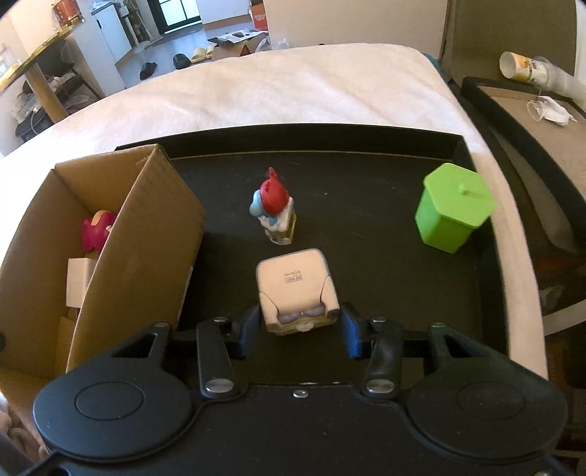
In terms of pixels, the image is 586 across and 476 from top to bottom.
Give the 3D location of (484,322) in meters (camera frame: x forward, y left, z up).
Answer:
(0.156, -0.130, -0.057)

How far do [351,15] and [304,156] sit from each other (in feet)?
4.03

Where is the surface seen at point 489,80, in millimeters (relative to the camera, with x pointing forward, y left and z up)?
(316, -317, 272)

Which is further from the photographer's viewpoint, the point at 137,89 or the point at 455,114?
the point at 137,89

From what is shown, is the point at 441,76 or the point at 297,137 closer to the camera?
the point at 297,137

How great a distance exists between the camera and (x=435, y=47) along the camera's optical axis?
1028 mm

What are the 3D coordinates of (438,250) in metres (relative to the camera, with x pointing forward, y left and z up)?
(0.191, -0.106, -0.007)

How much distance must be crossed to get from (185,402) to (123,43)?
3.13 metres

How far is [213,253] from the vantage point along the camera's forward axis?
21.2 centimetres

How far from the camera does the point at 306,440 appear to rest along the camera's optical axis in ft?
0.14

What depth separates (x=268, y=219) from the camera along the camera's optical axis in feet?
0.61

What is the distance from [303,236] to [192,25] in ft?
10.31

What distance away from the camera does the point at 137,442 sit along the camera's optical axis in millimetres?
34

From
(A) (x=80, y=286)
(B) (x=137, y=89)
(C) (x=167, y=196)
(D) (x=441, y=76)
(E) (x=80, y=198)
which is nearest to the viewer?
(C) (x=167, y=196)

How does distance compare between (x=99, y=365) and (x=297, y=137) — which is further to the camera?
(x=297, y=137)

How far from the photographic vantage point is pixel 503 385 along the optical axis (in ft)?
0.15

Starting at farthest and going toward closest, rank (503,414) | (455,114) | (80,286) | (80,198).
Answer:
(455,114)
(80,198)
(80,286)
(503,414)

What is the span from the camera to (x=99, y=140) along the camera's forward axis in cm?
34.8

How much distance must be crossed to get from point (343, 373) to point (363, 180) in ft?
0.52

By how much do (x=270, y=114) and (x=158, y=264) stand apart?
0.23m

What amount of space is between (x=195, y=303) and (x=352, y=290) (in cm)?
11.6

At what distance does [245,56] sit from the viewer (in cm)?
40.0

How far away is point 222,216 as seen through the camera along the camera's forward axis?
229mm
